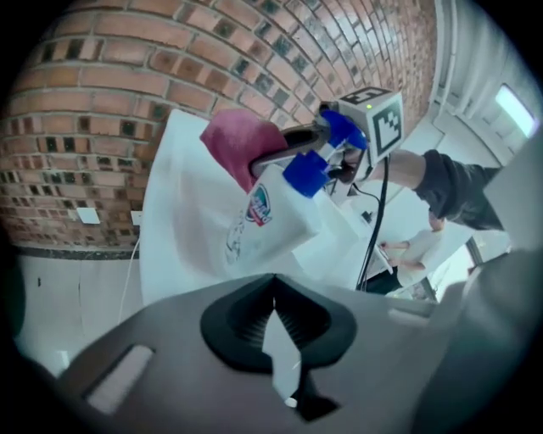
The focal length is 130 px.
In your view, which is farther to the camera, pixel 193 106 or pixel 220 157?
pixel 193 106

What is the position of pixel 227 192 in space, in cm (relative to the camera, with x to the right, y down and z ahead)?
(-8.9, -4.2, 24.5)

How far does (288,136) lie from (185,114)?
0.950 feet

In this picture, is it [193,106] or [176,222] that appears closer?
[176,222]

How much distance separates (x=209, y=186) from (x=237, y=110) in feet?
0.485

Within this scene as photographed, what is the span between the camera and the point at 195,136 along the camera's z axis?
0.256 metres

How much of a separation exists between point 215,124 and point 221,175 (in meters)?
0.169

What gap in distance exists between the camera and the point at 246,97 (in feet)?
0.918

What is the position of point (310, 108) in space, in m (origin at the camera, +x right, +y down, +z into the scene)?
(0.139, -0.390, 0.387)

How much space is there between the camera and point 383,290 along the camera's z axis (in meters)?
0.928

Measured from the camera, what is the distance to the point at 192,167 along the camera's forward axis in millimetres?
213

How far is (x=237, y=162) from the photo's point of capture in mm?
127

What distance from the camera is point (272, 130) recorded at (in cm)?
12.6

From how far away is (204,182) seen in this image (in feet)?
0.714

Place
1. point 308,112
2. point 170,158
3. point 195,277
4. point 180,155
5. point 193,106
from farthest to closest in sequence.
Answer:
point 308,112
point 193,106
point 180,155
point 170,158
point 195,277

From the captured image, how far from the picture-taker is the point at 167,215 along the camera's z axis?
0.422 feet

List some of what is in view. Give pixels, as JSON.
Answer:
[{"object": "dispenser", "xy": [271, 221]}]

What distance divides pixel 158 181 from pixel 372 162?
0.877 ft
